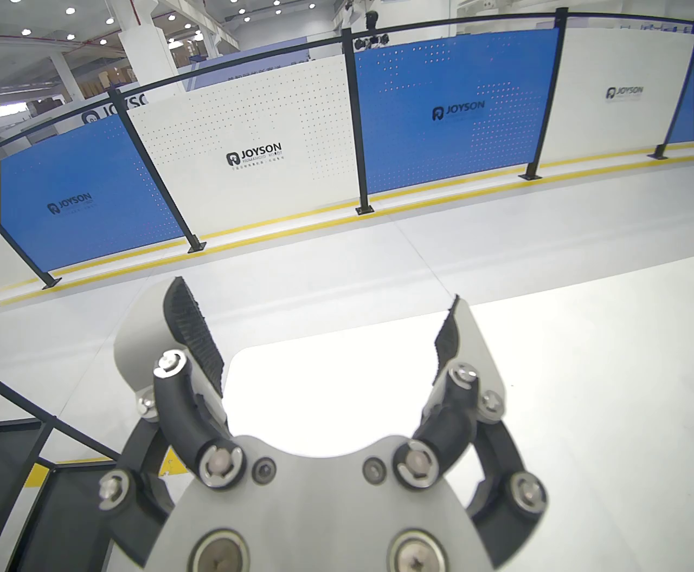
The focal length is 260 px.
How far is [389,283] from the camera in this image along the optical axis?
1464 millimetres

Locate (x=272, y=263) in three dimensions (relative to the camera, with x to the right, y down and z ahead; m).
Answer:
(-0.390, -0.180, 1.807)

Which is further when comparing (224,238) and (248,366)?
(224,238)

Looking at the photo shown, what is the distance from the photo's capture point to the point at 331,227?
2004 millimetres

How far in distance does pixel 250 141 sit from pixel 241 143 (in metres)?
0.069

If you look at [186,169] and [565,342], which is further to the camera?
[186,169]

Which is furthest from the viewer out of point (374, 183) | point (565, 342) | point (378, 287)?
point (374, 183)

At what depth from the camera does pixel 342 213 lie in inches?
82.98

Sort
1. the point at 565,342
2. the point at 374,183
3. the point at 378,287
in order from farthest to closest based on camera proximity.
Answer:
the point at 374,183 → the point at 378,287 → the point at 565,342

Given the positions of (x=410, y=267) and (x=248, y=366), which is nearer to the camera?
(x=248, y=366)

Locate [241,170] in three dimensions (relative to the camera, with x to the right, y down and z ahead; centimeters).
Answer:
(-63.1, -86.4, 185.9)

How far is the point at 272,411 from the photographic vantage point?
376 mm

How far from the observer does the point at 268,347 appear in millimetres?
470

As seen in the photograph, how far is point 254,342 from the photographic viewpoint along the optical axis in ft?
4.419

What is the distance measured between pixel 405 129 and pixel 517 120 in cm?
89.2

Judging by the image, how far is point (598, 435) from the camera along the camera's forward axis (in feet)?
0.915

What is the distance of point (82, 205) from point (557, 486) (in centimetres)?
274.7

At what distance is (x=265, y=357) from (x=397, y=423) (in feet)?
0.789

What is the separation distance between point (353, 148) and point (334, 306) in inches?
47.32

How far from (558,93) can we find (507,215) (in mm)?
1082

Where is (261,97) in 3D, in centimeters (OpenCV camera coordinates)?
(-42.0, -121.0, 158.3)

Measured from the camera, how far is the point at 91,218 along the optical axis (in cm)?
191.4

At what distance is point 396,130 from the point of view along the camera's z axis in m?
1.808
